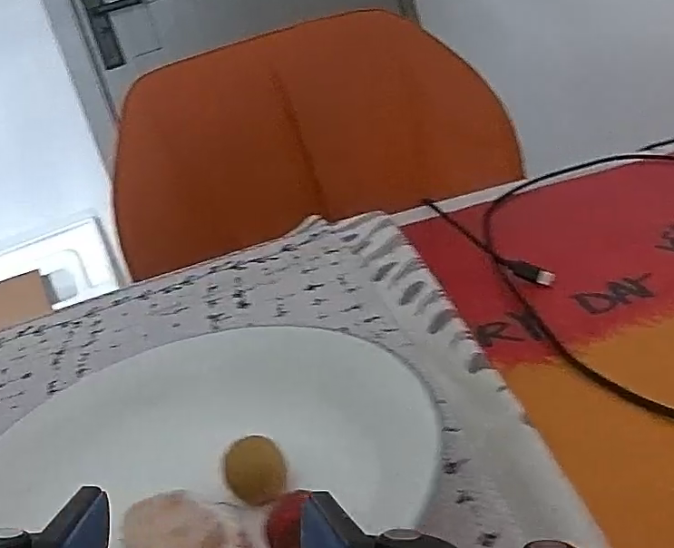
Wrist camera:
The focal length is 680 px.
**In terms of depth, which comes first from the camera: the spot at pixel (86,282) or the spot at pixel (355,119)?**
The spot at pixel (355,119).

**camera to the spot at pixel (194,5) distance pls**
Roughly 1.56 m.

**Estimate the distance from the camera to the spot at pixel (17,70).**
Roughly 1.52 m.

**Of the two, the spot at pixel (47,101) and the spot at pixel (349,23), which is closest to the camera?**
The spot at pixel (349,23).

